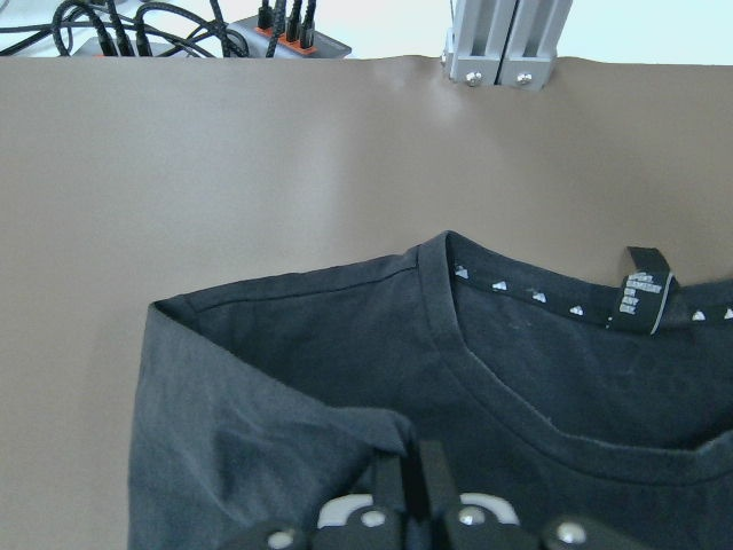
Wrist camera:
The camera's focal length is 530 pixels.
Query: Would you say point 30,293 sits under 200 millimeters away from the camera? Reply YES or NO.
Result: NO.
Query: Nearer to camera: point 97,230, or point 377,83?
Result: point 97,230
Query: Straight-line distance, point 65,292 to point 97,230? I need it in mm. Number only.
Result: 44
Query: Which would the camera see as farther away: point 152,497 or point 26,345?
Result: point 26,345
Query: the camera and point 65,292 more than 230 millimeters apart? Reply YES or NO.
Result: YES.
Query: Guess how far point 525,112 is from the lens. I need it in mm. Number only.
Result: 368
